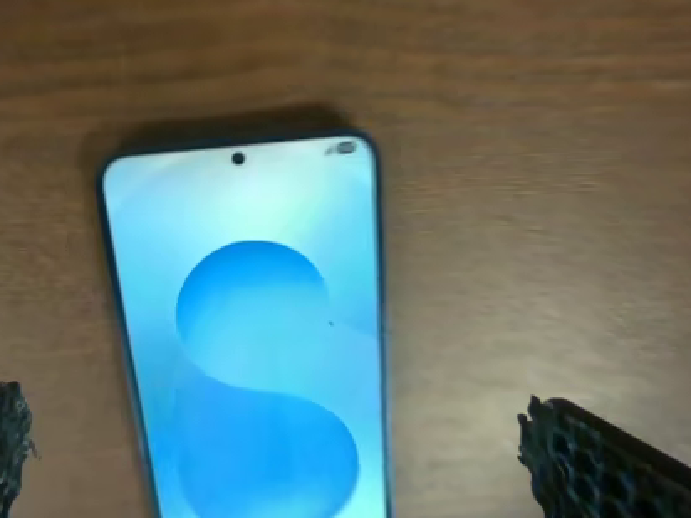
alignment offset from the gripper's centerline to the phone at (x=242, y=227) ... 1cm left / 1cm up
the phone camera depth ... 15cm
